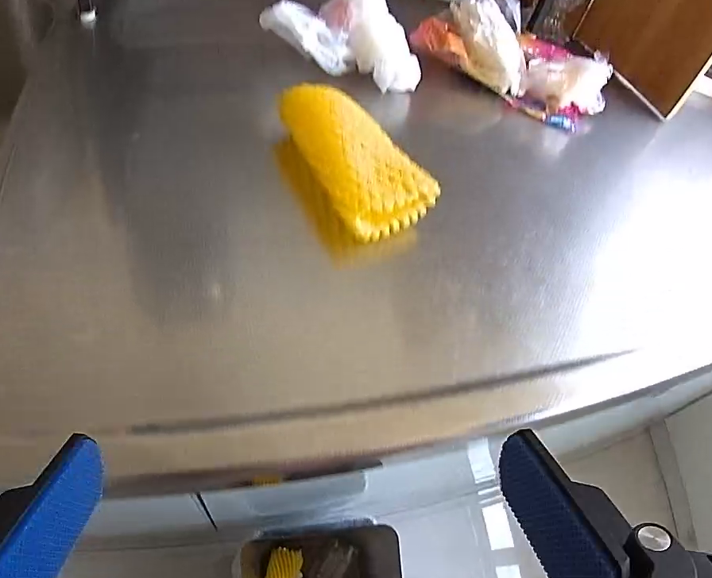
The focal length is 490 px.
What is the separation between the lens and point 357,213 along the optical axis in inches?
8.56

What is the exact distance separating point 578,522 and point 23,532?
9.8 centimetres

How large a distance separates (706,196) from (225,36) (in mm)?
433

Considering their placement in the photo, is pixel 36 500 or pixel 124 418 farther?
pixel 124 418

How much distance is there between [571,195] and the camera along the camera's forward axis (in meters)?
0.295

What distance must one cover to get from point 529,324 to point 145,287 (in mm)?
179

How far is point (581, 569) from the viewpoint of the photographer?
70 millimetres

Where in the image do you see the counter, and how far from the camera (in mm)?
(161, 297), 192 mm

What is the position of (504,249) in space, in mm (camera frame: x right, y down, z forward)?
(80, -21, 253)

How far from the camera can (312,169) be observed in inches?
9.86

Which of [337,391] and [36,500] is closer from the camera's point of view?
[36,500]

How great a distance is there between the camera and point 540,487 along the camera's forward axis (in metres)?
0.090

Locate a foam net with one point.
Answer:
(356, 170)

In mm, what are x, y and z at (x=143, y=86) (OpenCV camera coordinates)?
(-128, -127, 263)

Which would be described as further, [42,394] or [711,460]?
[711,460]

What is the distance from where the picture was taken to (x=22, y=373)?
15.9cm

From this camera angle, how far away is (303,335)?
19.9 cm

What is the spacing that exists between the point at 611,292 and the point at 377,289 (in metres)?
0.144

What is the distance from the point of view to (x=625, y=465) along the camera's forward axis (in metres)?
1.089
